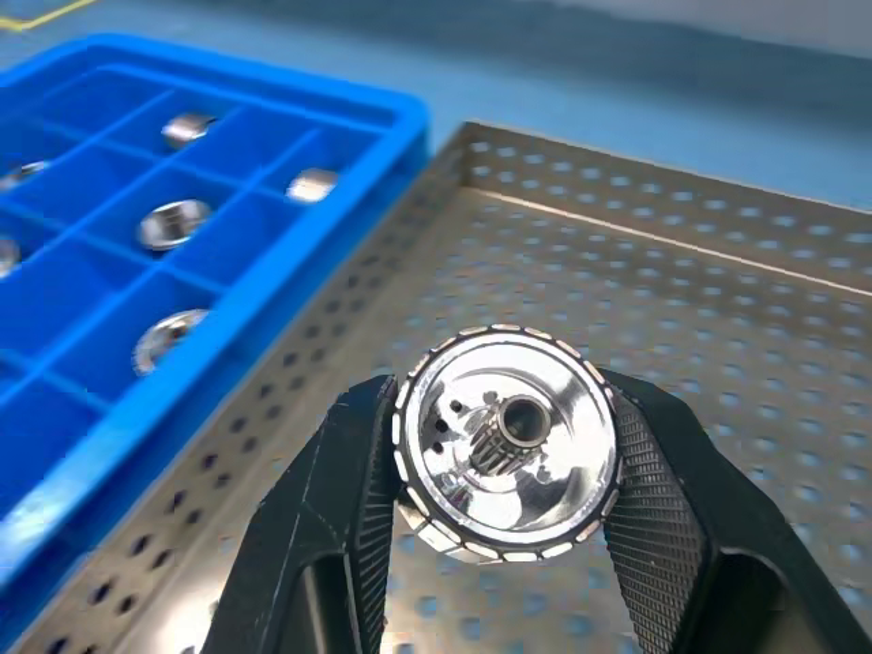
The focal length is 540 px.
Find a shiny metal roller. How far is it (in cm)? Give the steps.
Location: (507, 453)
Endpoints: (495, 325), (516, 560)
Span in the image = sqrt((516 - 495)**2 + (560 - 325)**2) = 236 px
Physical span ~ 3.8 cm
Distance from the camera = focal length * physical span / span in the image = 540 * 3.8 / 236 = 8.7 cm
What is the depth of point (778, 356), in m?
0.252
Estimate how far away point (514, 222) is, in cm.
31.1
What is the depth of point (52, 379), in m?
0.197
